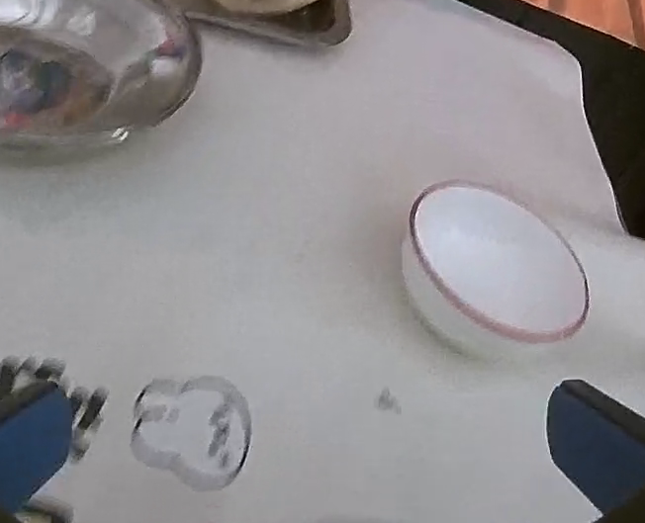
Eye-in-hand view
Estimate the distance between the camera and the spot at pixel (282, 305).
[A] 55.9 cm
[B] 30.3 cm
B

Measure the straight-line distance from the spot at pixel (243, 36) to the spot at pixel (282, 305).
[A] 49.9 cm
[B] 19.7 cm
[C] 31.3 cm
B

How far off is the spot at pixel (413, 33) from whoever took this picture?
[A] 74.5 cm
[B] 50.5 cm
B

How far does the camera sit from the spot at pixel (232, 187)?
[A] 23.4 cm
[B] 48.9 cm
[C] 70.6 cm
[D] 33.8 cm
D

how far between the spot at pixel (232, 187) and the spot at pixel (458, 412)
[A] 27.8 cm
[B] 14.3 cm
B

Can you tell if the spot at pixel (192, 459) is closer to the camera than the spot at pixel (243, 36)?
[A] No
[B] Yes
B

